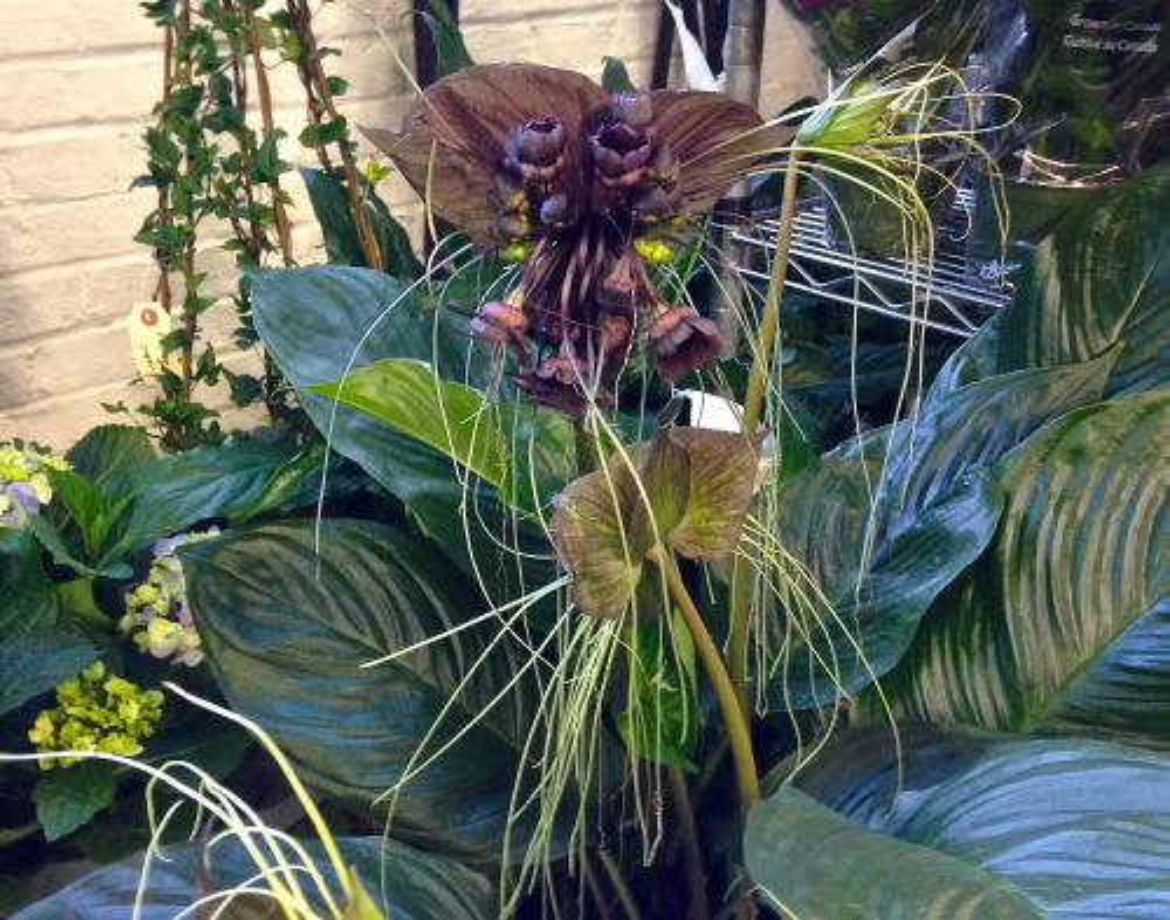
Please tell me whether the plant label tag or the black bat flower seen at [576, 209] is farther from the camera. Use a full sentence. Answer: Given the plant label tag and the black bat flower seen at [576, 209], the farther one from the lens is the plant label tag.
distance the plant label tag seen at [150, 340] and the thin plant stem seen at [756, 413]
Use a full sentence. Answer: Measured point to point, the plant label tag seen at [150, 340] and the thin plant stem seen at [756, 413] are 0.671 metres apart.
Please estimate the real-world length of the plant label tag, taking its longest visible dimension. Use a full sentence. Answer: The length of the plant label tag is about 0.068 metres.
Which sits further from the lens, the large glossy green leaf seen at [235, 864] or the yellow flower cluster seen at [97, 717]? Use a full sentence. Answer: Of the two, the yellow flower cluster seen at [97, 717] and the large glossy green leaf seen at [235, 864], the farther is the yellow flower cluster.
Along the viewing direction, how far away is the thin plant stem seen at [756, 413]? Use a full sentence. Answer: The z-distance from the camera to the thin plant stem seen at [756, 413] is 1.064 metres.
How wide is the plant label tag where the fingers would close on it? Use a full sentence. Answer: The real-world width of the plant label tag is close to 0.034 metres.
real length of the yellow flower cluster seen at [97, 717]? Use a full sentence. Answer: The object referred to as the yellow flower cluster seen at [97, 717] is roughly 0.104 metres long.
